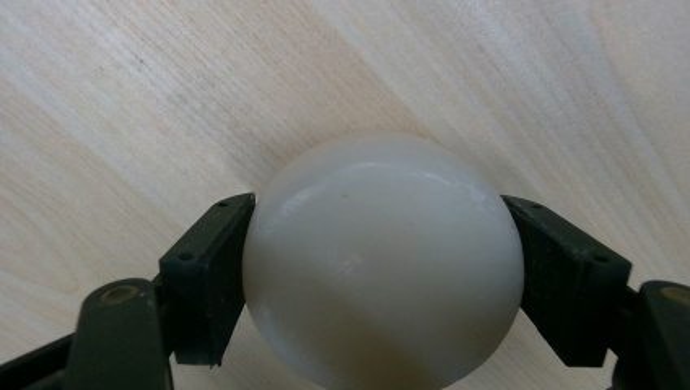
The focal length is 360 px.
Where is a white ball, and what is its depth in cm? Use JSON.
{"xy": [381, 278], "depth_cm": 7.5}
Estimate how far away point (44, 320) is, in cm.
13.5
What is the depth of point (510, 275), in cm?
7.7
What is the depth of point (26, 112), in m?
0.114
